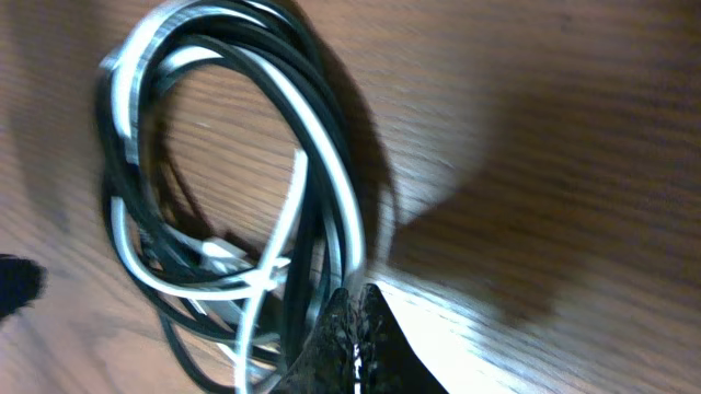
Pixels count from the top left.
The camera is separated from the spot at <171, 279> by 133 millimetres.
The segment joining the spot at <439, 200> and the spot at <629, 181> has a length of 44 millimetres.
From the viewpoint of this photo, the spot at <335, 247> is 104 millimetres away.
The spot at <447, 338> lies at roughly 106 millimetres from the camera.
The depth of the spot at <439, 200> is 100 millimetres.
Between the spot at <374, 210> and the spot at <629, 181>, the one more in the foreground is the spot at <629, 181>.
